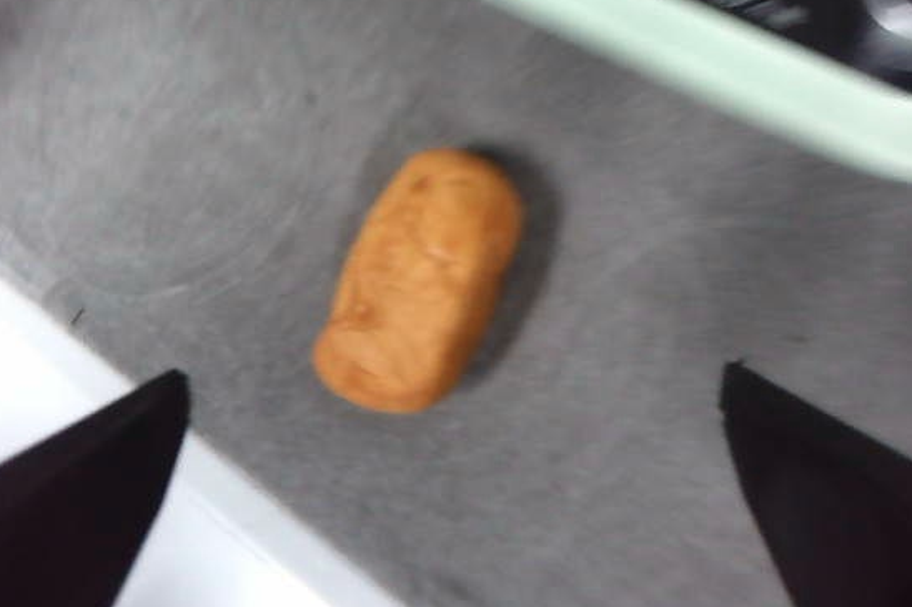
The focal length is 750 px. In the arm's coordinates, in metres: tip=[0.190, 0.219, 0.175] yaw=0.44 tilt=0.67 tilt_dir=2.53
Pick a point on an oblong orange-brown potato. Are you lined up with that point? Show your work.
Oblong orange-brown potato: pixel (431, 251)
Where the gripper would land, going straight down: (610, 379)
Gap right in the image: about -0.046 m
Gap up in the image: about 0.039 m
Image right, in the arm's axes = (cos(yaw), sin(yaw)) = (cos(0.44), sin(0.44)) = (0.905, 0.426)
Image up, in the arm's axes = (-sin(yaw), cos(yaw)) = (-0.426, 0.905)
Move = gap right * image right + gap up * image up = -0.046 * (0.905, 0.426) + 0.039 * (-0.426, 0.905) = (-0.058, 0.016) m
Target = tip + move = (0.190, 0.219) + (-0.058, 0.016) = (0.132, 0.235) m
Length of the move = sqrt((-0.058)^2 + 0.016^2) = 0.060 m
Lined up (within 0.02 m)? 0.060 >= 0.02, so no
